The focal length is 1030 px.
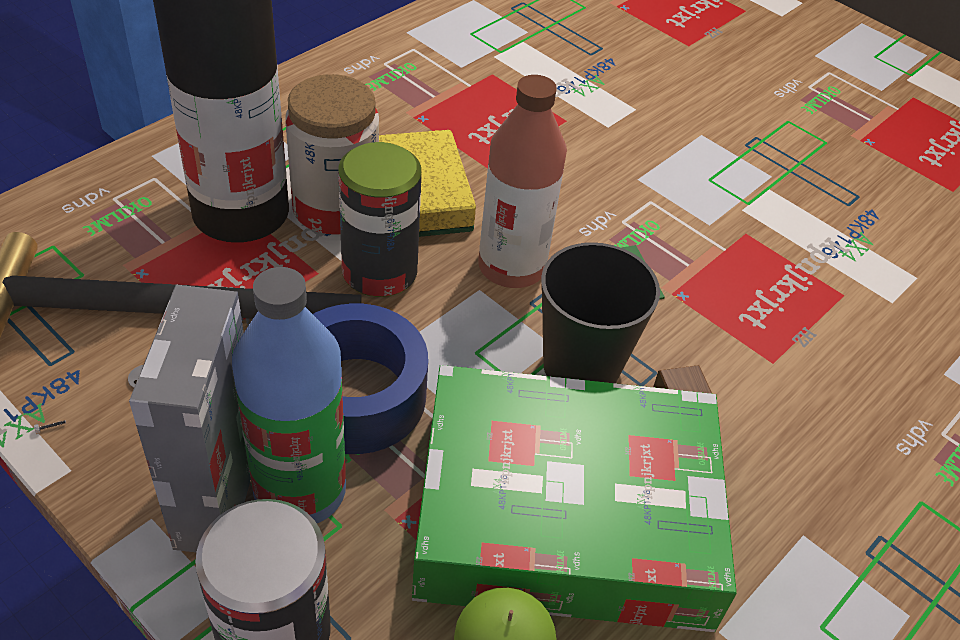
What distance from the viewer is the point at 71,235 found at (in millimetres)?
906

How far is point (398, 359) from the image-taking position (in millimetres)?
809

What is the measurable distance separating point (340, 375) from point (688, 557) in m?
0.256

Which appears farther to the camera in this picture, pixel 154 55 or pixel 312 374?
pixel 154 55

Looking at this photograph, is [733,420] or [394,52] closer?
[733,420]

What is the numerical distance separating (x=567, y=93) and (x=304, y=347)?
0.591 m

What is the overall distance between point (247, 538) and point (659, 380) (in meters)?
0.357

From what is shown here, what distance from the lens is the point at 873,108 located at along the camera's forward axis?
3.699ft

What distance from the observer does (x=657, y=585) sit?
65.8 centimetres

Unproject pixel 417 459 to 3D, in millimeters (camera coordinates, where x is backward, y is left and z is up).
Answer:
(-776, 47, -106)

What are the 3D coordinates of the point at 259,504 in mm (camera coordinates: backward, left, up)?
(-615, 132, -111)

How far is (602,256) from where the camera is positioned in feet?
2.658

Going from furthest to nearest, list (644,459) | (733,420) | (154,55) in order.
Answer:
1. (154,55)
2. (733,420)
3. (644,459)

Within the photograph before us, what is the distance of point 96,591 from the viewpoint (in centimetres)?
153.7

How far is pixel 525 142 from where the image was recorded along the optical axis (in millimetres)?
796

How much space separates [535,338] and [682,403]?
0.157 meters

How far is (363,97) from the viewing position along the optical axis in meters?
0.865
